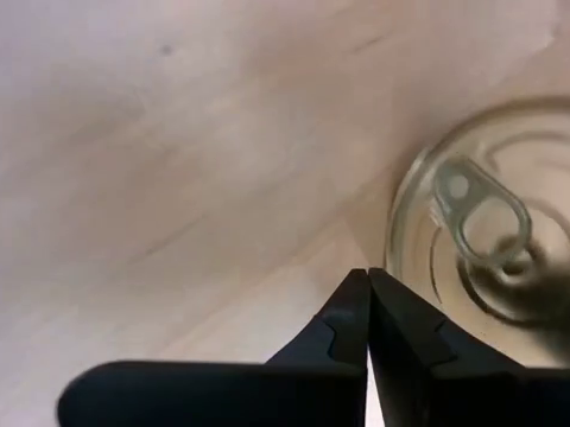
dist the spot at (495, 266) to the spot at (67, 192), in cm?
Around 12.9 cm.
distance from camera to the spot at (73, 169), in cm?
Around 8.6 cm.
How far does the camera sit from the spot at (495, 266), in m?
Around 0.128 m.
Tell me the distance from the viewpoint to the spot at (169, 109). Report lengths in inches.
Around 3.6 in.
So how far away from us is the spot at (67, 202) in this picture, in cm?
Around 8.7 cm.
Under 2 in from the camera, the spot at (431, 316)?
No.
